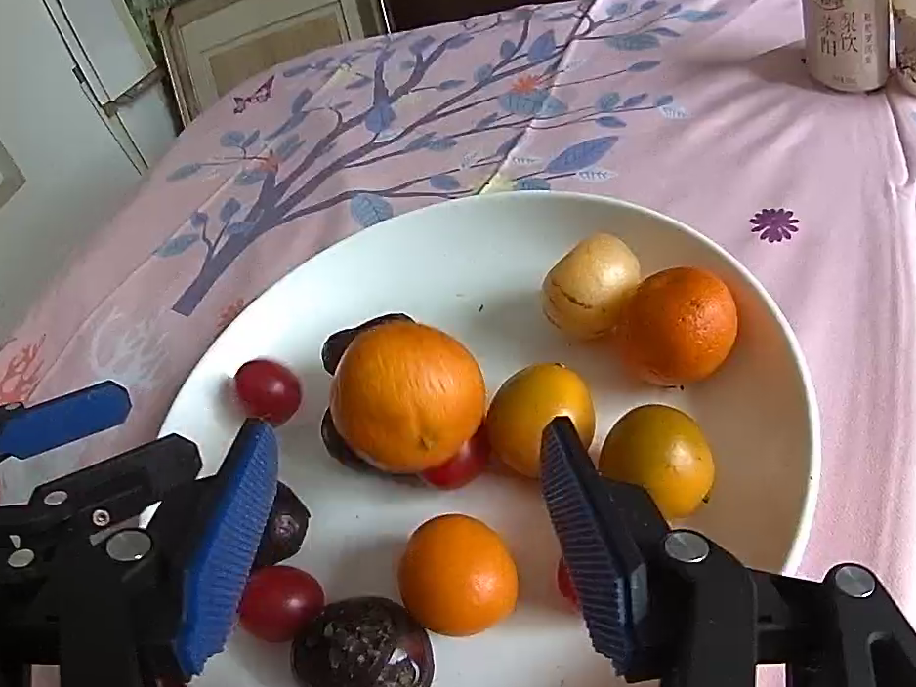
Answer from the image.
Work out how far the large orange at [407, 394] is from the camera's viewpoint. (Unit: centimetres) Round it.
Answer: 17 centimetres
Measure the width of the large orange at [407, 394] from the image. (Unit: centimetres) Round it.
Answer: 5 centimetres
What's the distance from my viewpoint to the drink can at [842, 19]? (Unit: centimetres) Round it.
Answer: 28 centimetres
